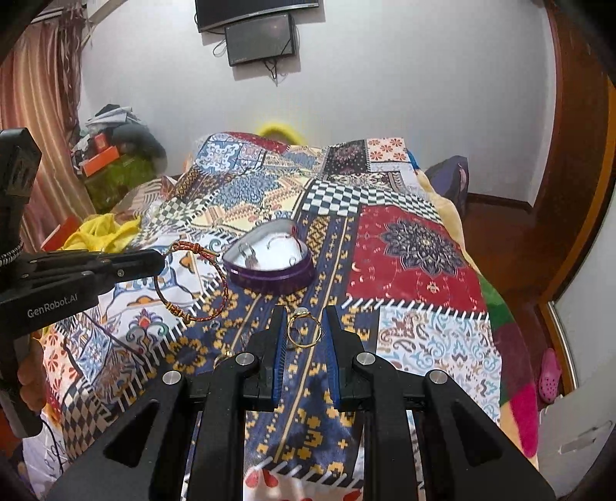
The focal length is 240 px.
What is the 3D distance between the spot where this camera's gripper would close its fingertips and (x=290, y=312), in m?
0.09

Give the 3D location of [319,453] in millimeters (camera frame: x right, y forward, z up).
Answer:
(13, 118, -132)

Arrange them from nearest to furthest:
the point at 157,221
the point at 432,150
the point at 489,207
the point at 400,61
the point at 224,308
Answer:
the point at 224,308
the point at 157,221
the point at 400,61
the point at 432,150
the point at 489,207

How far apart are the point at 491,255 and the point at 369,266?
1301mm

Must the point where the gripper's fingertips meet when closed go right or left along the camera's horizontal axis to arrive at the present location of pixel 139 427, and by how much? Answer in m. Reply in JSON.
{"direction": "left", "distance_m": 0.047}

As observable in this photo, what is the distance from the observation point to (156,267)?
0.501 feet

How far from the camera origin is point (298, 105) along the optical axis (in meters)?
1.23

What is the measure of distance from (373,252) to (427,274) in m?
0.07

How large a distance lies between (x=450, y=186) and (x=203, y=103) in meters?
1.62

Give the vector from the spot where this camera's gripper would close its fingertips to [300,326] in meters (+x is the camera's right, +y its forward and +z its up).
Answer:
(-0.001, 0.077, -0.027)

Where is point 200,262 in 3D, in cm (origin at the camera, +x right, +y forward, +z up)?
(-13.5, 30.2, -1.0)

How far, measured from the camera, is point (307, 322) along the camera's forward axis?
0.21 metres

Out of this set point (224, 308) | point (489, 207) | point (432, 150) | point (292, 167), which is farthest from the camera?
point (489, 207)

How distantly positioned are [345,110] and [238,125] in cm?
68.2

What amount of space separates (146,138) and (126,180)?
338 mm

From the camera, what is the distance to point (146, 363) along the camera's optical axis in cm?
16.8

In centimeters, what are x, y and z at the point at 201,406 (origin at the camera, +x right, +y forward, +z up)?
(-3.3, 6.1, -5.0)

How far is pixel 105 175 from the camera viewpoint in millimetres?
1146

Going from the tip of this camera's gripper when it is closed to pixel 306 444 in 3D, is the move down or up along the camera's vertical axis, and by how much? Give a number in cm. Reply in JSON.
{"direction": "down", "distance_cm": 9.2}

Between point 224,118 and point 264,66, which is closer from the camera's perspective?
point 264,66

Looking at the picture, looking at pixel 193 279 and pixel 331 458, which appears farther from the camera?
pixel 193 279

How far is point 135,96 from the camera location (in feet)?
3.84

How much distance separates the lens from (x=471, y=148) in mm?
1171

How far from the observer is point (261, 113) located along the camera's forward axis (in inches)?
50.51

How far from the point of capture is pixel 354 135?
51.38 inches

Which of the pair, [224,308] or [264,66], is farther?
[264,66]

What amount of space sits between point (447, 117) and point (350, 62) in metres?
0.68
